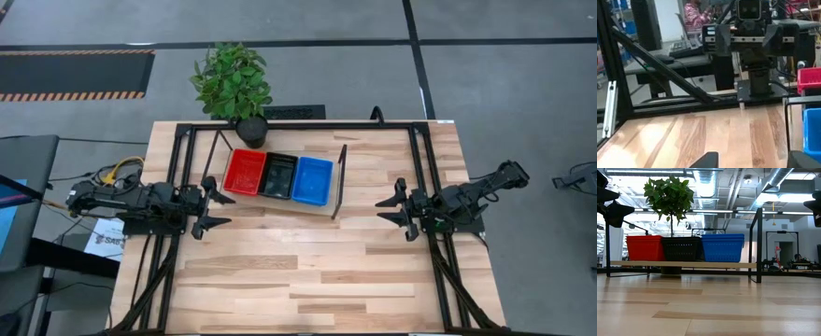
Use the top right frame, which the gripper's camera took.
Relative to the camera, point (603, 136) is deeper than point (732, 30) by 11.9 centimetres.
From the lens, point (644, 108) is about 87.5 centimetres away.
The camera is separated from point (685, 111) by 80.9 centimetres.
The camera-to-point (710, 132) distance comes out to 63.1 centimetres.
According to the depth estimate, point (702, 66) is 125.4 centimetres from the camera.
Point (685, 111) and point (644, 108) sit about 14.1 centimetres from each other.
